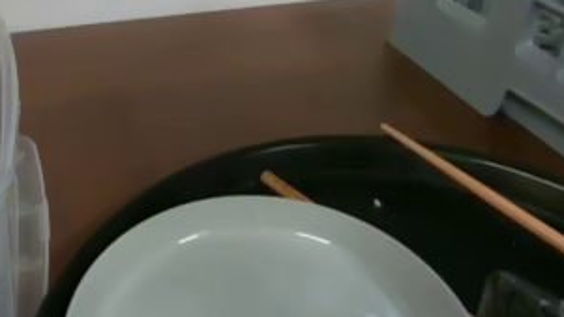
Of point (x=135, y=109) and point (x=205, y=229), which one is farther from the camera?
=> Of point (x=205, y=229) and point (x=135, y=109), the one with the larger depth is point (x=135, y=109).
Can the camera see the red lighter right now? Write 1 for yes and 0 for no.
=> 0
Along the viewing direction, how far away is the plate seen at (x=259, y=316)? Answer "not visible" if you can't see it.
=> Looking through the camera, the plate seen at (x=259, y=316) is about 31.6 centimetres away.
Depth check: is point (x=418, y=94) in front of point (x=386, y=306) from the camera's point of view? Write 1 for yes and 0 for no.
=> 0
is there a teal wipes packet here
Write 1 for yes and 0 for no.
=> 0
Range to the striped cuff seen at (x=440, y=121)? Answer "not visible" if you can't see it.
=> not visible
